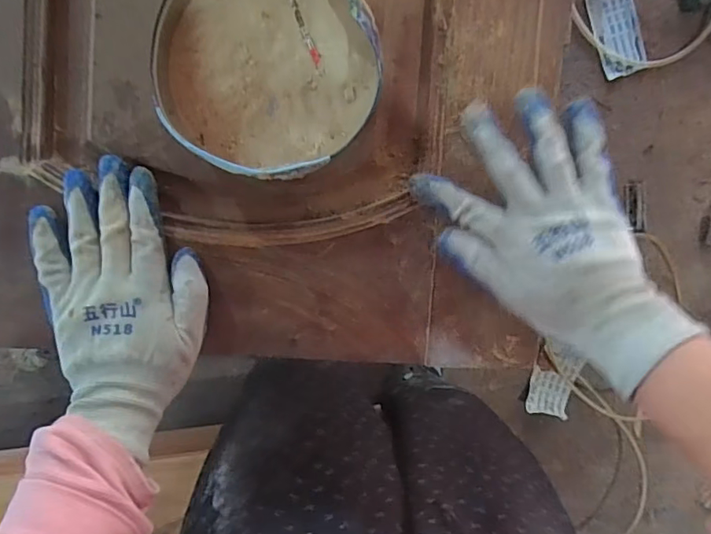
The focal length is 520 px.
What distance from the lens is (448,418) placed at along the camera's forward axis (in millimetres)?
683

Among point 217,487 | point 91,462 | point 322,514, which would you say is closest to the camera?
point 91,462

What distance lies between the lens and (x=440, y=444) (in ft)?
2.051

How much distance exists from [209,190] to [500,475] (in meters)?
0.422

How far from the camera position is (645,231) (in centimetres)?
118.7

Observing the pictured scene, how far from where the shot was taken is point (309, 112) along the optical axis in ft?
1.237

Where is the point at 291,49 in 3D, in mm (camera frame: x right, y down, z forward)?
(-46, -158, 367)

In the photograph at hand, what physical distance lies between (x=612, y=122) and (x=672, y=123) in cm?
15.0

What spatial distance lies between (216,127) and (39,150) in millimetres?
128

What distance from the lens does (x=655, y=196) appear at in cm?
121.2

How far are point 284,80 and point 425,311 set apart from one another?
0.666 feet

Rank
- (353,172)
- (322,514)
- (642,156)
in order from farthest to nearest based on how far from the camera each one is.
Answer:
(642,156) > (322,514) > (353,172)

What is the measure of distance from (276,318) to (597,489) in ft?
3.826

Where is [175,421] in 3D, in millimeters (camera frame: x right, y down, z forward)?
(-369, 314, 1083)

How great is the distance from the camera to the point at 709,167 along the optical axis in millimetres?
1218

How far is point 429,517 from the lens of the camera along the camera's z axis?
472 millimetres

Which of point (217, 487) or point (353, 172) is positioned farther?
point (217, 487)

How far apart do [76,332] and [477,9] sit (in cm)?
36.9

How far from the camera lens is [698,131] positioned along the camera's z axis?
120.5 cm

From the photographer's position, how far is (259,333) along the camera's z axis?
1.310 feet

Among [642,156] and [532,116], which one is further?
[642,156]

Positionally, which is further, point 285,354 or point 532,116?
point 285,354

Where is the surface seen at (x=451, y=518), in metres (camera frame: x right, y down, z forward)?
(0.085, 0.223, 0.477)
